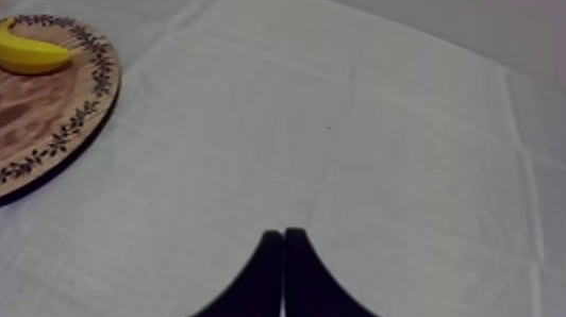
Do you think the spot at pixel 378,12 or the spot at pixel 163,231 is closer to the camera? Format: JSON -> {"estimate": "spot at pixel 163,231"}
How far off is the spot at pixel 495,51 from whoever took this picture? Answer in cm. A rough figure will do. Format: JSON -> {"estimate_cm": 58}
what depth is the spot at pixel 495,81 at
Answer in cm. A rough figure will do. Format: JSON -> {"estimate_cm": 54}
